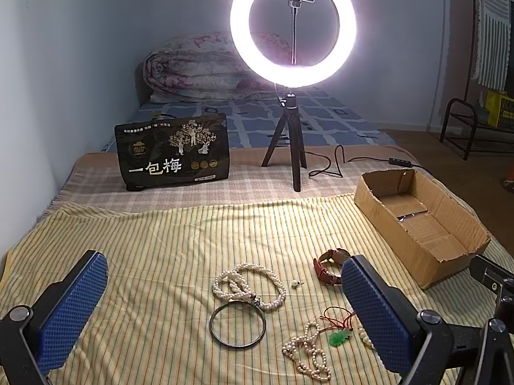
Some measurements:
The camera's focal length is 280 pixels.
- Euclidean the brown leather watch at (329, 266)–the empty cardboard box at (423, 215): 0.26m
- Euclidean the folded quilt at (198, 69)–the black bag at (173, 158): 0.78m
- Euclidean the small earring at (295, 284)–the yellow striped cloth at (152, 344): 0.21m
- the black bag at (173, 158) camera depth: 0.59m
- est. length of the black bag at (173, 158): 0.24m
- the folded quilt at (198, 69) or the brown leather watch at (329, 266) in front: the brown leather watch
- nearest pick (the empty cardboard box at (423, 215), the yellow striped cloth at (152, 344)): the yellow striped cloth
